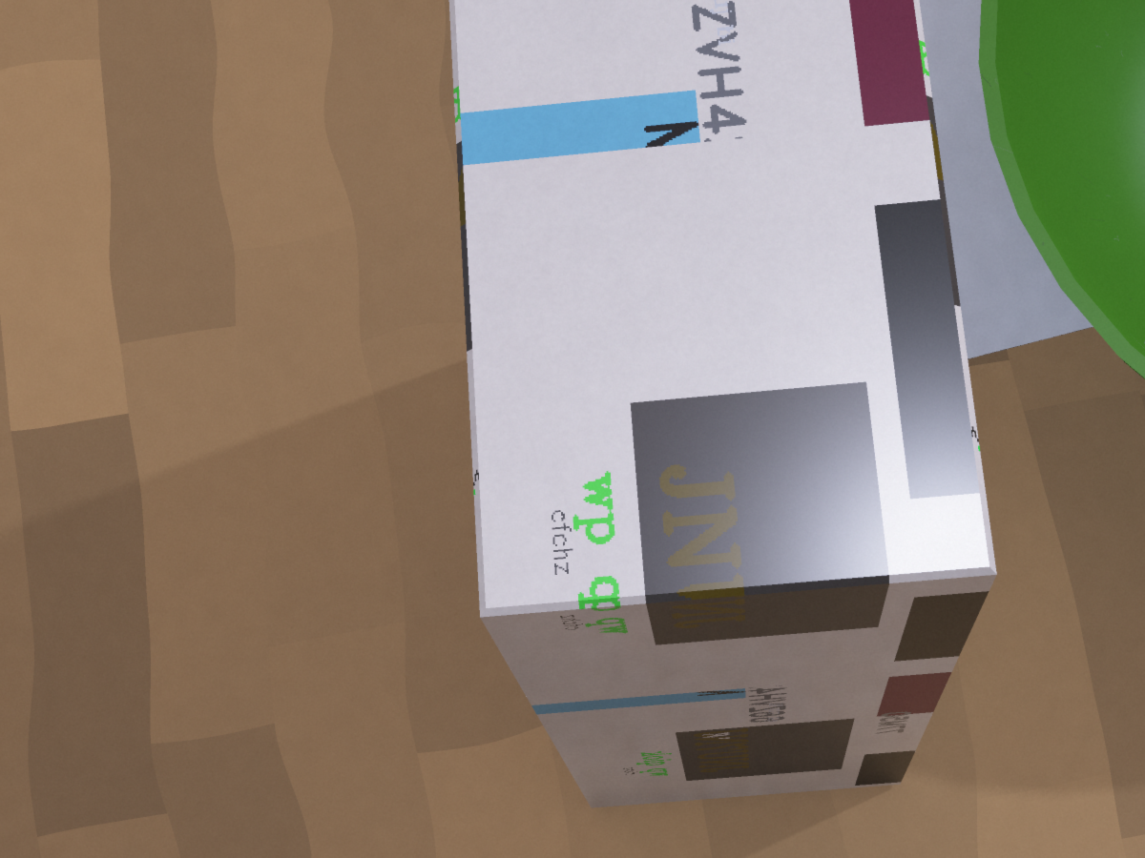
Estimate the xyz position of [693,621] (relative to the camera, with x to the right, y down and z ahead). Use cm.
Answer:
(1.4, 2.3, 23.8)

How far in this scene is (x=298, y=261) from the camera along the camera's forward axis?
0.425 m

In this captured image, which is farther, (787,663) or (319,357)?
(319,357)

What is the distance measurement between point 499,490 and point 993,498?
18.7cm

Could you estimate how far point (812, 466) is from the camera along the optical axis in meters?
0.231

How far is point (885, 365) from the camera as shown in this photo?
234mm

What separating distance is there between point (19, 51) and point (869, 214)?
26.7 cm

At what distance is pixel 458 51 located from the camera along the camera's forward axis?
0.826 ft

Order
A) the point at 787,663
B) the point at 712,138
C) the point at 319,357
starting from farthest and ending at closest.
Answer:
the point at 319,357 > the point at 787,663 > the point at 712,138

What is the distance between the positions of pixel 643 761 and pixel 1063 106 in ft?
0.516

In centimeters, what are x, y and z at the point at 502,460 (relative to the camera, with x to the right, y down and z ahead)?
(-0.8, 0.4, 23.4)

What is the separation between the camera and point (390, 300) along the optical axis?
16.55 inches

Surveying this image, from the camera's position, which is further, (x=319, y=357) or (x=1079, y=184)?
(x=319, y=357)

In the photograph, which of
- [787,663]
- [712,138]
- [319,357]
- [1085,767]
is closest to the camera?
[712,138]

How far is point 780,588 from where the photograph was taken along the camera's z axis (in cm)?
22.7

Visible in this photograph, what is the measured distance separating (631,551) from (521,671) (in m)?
0.037

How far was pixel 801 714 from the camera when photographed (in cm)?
30.2

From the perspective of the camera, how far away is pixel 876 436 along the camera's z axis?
23.1cm

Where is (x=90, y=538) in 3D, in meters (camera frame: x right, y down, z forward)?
(-0.098, 0.022, 0.410)

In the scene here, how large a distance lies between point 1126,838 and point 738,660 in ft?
0.479

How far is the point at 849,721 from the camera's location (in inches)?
12.21

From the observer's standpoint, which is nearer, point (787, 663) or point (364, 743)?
point (787, 663)

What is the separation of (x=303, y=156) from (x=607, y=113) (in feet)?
0.645
